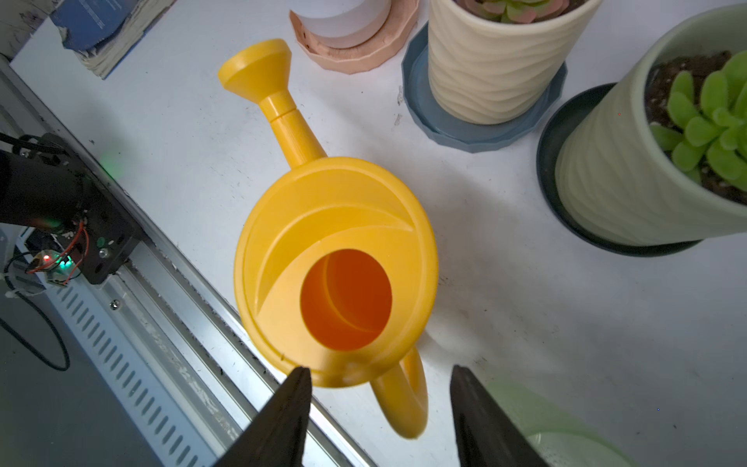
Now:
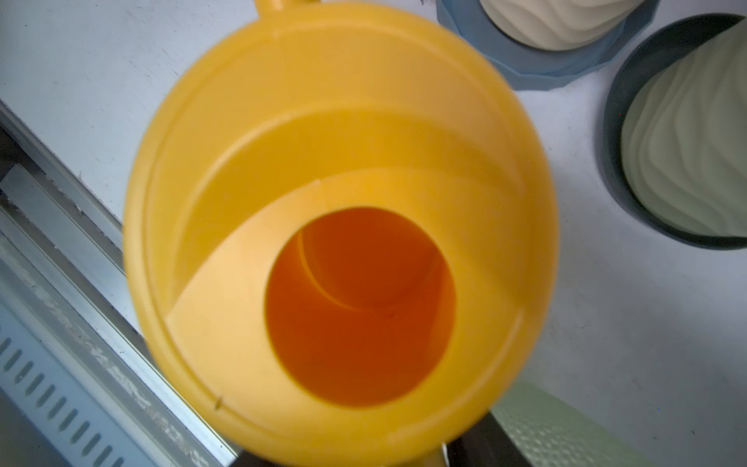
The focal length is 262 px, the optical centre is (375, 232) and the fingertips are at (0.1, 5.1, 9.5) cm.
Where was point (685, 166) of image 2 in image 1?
[589, 197]
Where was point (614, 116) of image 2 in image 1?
[547, 164]
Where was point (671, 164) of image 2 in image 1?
[583, 196]
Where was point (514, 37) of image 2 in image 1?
[463, 120]
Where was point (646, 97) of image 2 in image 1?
[564, 148]
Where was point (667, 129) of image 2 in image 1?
[574, 172]
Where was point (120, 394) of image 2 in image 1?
[196, 402]
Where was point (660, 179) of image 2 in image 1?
[582, 207]
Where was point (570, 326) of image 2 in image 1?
[543, 332]
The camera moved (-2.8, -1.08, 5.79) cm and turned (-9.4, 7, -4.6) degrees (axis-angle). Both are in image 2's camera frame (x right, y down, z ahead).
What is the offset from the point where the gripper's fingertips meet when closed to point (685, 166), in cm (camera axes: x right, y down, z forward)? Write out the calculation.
Same point in image 1: (589, 197)
Lens distortion: small
Corrected for the turn = (589, 197) rotated by (9.4, -7, 4.6) degrees = (549, 172)
Disparity in x = 549 - 685 = -136 px
Pixels from centre = 549 - 375 = 174 px
Depth = (focal length * move right - pixels from centre * move ahead) / disparity = (262 * (-2.8) - 174 * 5.79) / (-136) = (-733.6 - 1007.46) / (-136) = -1741.06 / (-136) = 12.8 cm
Right of the camera ~ 15.2 cm
Down from the camera ~ -3.0 cm
From the fingertips = (right, down, depth) - fingertips = (15.2, -3.0, 12.8) - (0.1, 5.1, 9.5) = (15.1, -8.1, 3.3) cm
Would the fingertips close on that exact spot? no
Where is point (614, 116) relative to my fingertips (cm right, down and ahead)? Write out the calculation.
Same point in image 1: (547, 164)
Lens distortion: small
Corrected for the turn = (547, 164) rotated by (9.4, -7, 4.6) degrees = (518, 135)
Disparity in x = 518 - 614 = -96 px
Pixels from centre = 518 - 375 = 143 px
Depth = (focal length * move right - pixels from centre * move ahead) / disparity = (262 * (-2.8) - 143 * 5.79) / (-96) = (-733.6 - 827.97) / (-96) = -1561.57 / (-96) = 16.3 cm
Right of the camera ~ 14.9 cm
Down from the camera ~ -6.7 cm
From the fingertips = (right, down, depth) - fingertips = (14.9, -6.7, 16.3) - (0.1, 5.1, 9.5) = (14.8, -11.8, 6.8) cm
Would the fingertips close on that exact spot? no
